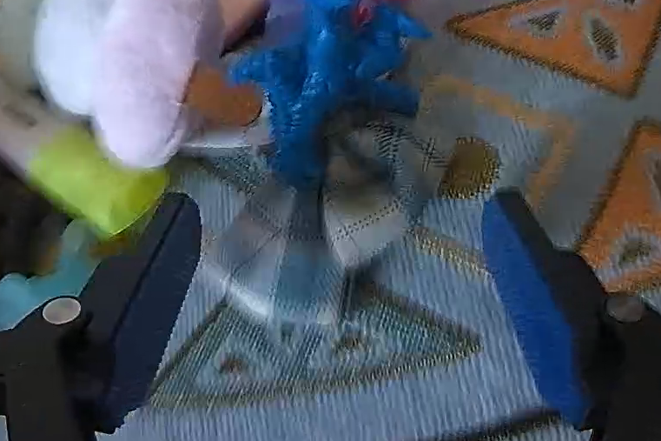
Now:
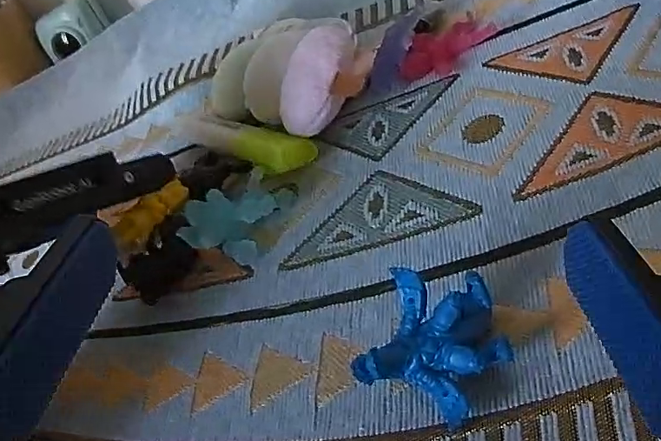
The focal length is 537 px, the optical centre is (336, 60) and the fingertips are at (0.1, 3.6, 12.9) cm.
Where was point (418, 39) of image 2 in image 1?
out of view
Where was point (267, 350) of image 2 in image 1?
out of view
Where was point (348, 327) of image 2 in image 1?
out of view
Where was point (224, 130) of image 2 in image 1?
[14, 129]
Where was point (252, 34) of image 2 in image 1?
out of view
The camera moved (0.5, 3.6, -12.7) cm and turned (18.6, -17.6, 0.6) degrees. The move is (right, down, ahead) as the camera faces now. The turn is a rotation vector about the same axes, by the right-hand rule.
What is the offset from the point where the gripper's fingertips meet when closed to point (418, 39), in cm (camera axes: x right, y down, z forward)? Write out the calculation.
Same point in image 1: out of view, so can't triangulate
Depth by eye ≈ 29.0 cm
Right of the camera = (x − centre x) × depth / focal length = (418 − 336) × 29.0 / 537 = 4.4 cm
Down from the camera = (y − centre y) × depth / focal length = (39 − 60) × 29.0 / 537 = -1.1 cm
From the fingertips = (right, down, depth) − fingertips = (4.4, -1.1, 29.0) − (0.1, 3.6, 12.9) = (4.3, -4.7, 16.1) cm
Is that point where the fingertips would close? no
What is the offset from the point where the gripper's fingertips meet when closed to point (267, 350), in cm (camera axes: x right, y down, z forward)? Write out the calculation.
Same point in image 1: out of view, so can't triangulate
Depth by eye ≈ 18.3 cm
Right of the camera ≈ -2.6 cm
Down from the camera ≈ 11.0 cm
From the fingertips = (right, down, depth) − fingertips = (-2.6, 11.0, 18.3) − (0.1, 3.6, 12.9) = (-2.7, 7.4, 5.4) cm
Is that point where the fingertips would close? no
